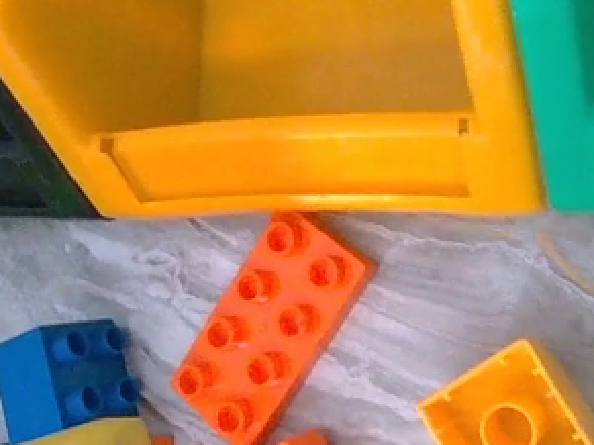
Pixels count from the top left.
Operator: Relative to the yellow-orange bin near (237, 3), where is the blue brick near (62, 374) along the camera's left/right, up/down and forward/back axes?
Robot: 4.5 cm left; 10.7 cm down; 2.2 cm back
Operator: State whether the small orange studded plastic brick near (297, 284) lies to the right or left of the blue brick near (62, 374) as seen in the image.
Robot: Right
